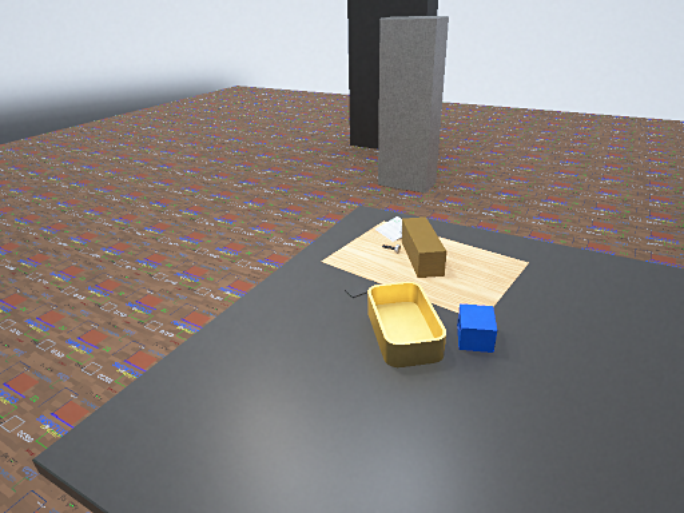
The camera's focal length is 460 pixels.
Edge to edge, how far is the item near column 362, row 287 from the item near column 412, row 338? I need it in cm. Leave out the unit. 4
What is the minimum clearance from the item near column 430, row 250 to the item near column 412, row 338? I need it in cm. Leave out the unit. 8
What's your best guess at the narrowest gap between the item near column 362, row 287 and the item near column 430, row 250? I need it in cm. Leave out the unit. 8
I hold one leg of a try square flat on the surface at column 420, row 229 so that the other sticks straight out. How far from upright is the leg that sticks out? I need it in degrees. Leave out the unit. 0
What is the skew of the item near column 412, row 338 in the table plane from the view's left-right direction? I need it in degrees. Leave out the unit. 81
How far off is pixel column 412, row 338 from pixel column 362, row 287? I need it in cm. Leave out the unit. 17
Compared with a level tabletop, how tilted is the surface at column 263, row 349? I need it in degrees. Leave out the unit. 0
